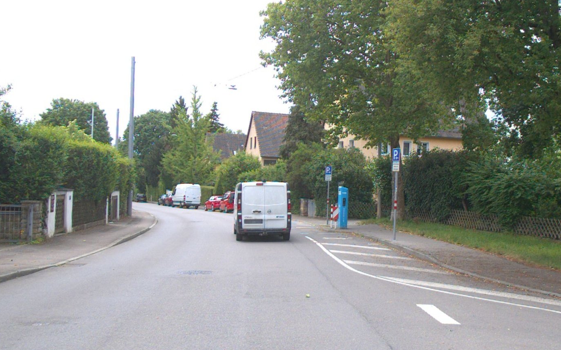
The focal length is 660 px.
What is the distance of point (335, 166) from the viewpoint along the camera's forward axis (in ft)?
138

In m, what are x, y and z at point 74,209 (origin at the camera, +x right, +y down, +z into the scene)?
(-7.01, 1.13, 22.79)

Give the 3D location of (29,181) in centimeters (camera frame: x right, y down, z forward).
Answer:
(-727, 19, 1945)

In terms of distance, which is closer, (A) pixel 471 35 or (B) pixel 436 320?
(B) pixel 436 320

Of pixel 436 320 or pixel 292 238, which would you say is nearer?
pixel 436 320

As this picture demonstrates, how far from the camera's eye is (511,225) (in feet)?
84.6

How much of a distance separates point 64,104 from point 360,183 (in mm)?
47537

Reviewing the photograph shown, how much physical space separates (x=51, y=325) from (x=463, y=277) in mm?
8229

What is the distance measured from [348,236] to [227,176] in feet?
151

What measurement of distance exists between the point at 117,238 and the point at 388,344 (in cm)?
1626

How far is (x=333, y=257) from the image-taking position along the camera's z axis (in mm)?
16856

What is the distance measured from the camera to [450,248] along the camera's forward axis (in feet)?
60.9

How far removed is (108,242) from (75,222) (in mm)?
3284

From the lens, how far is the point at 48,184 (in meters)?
19.3

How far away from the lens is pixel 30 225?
18822mm

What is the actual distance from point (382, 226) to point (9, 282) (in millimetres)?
19841

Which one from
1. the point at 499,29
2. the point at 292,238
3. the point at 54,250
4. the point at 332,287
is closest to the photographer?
the point at 332,287

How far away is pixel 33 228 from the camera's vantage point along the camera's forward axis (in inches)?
744

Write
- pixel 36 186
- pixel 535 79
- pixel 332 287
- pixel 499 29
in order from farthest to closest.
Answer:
pixel 36 186 > pixel 535 79 > pixel 499 29 > pixel 332 287

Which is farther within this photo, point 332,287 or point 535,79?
point 535,79

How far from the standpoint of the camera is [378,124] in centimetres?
3022

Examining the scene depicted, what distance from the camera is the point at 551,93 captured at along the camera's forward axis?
44.6 ft

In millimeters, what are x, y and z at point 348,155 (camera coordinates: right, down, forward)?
(4458, -1220, 42862)
